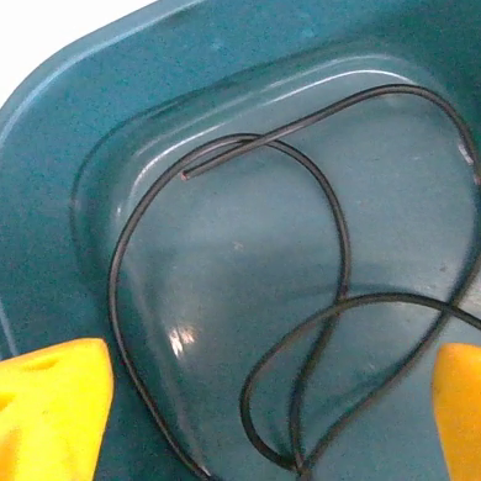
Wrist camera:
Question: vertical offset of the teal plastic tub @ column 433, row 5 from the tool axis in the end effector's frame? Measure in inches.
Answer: For the arm to point straight at the teal plastic tub @ column 433, row 5, its up/down shift in the gripper's frame is 2.3 in up.

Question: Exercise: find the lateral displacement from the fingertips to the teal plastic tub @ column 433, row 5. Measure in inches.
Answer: 1.9 in to the right to line up with the teal plastic tub @ column 433, row 5.

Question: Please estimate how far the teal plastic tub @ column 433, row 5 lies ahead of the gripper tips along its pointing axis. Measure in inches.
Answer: Around 3.3 in to go.

